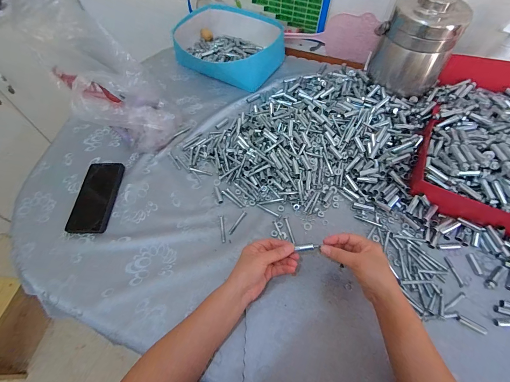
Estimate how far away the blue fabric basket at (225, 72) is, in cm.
77.4
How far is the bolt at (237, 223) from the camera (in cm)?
51.7
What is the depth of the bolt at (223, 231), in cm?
51.0
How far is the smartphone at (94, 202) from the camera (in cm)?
54.9
